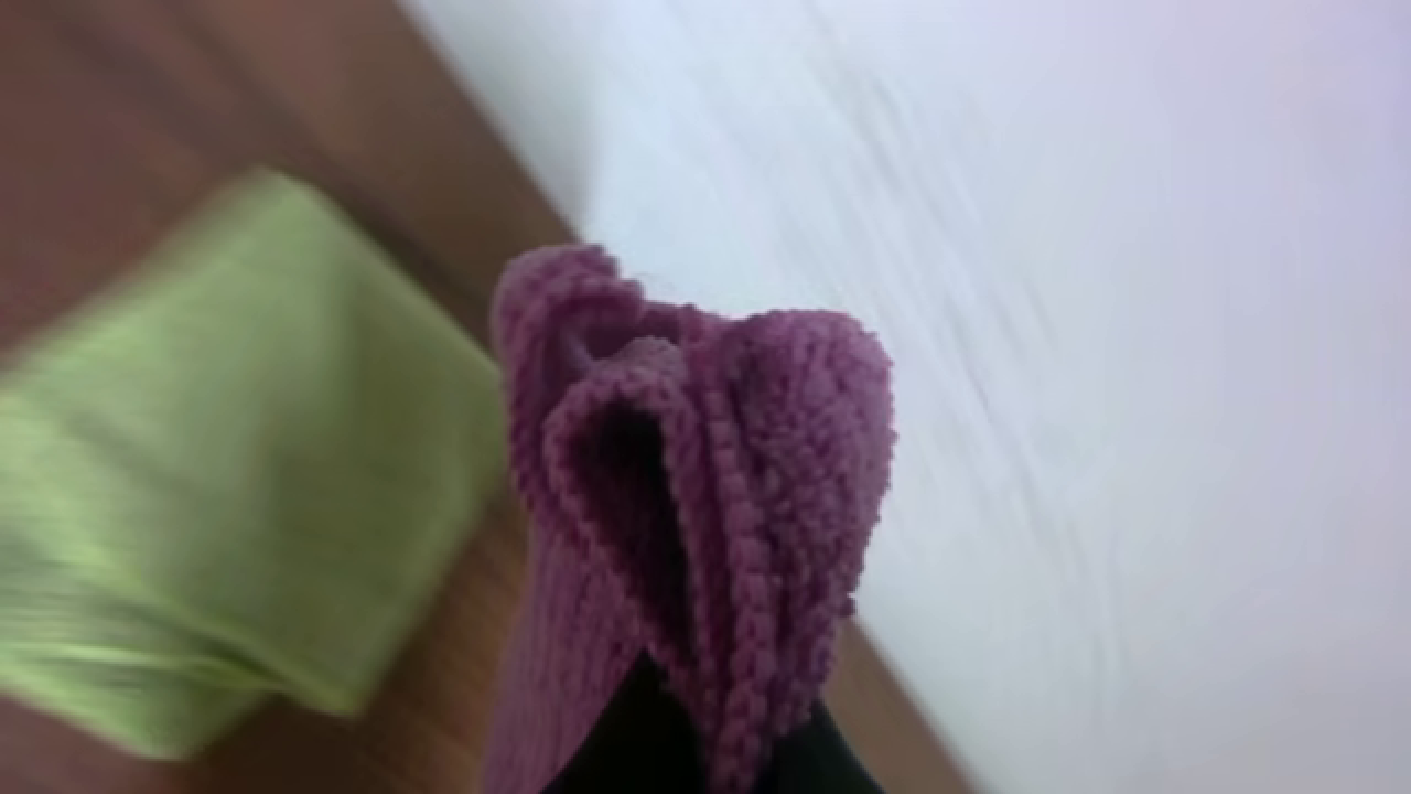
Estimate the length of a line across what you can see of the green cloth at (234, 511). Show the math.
True size ~ 13.9 cm
Opposite edges: (51, 334), (390, 662)
Size in the image = sqrt((390 - 51)**2 + (662 - 334)**2) = 472 px
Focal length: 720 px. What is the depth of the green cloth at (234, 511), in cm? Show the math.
Distance = focal length * true size / size in the image = 720 * 13.9 / 472 = 21.2 cm
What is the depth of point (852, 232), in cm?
33.1
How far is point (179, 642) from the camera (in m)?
0.198
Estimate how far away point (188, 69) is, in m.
0.240
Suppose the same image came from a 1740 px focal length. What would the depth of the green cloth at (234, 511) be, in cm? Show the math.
Distance = focal length * true size / size in the image = 1740 * 13.9 / 472 = 51.2 cm
